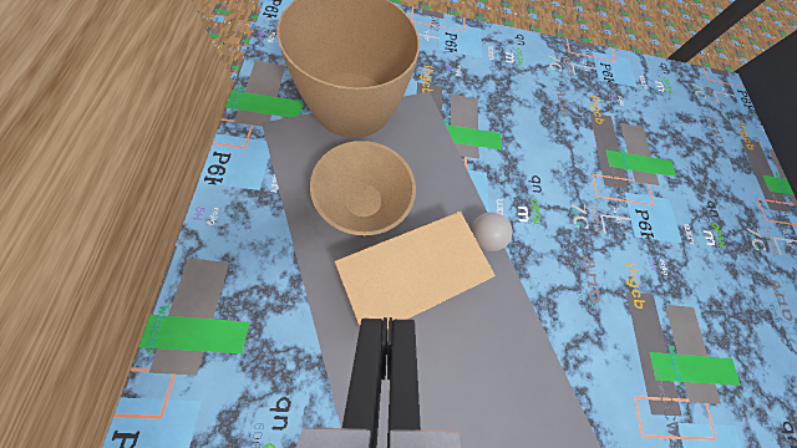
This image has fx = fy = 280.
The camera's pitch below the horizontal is 69°.
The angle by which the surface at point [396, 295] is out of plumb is 90°.
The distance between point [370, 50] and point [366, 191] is 241 millimeters.
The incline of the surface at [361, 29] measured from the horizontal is 80°.
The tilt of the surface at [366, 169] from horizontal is 51°.
